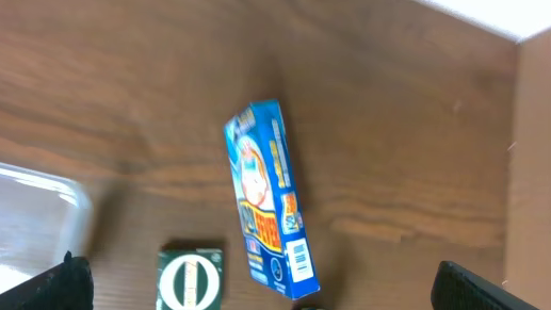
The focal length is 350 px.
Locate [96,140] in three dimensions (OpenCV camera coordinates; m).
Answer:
(-0.186, -0.016, 0.350)

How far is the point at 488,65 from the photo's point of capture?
53.2 cm

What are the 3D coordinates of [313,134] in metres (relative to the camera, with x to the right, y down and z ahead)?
(0.046, -0.025, 0.427)

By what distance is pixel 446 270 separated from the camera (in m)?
0.092

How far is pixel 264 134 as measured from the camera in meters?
0.300

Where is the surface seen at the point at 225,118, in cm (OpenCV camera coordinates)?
(-5.8, -4.2, 39.6)

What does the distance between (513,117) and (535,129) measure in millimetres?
40

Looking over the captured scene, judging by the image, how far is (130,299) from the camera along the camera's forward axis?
339mm

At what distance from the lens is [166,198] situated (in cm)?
36.4

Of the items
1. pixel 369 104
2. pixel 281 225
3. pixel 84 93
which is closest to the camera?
pixel 281 225

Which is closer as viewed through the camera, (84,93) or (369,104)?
(84,93)

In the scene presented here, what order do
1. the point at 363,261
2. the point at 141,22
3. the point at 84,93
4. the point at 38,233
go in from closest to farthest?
the point at 38,233
the point at 84,93
the point at 141,22
the point at 363,261

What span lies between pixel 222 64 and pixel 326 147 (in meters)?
0.160

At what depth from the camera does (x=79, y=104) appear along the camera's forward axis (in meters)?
0.350

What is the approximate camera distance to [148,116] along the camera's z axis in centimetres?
37.0

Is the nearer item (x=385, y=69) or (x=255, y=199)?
(x=255, y=199)

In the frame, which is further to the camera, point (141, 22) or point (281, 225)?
point (141, 22)

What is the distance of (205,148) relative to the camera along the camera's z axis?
384mm

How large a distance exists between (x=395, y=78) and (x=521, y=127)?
0.694 ft

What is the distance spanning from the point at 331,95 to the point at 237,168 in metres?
0.162

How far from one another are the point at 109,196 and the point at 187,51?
0.182m

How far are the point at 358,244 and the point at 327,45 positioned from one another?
0.835ft

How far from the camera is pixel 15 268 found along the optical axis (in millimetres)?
313
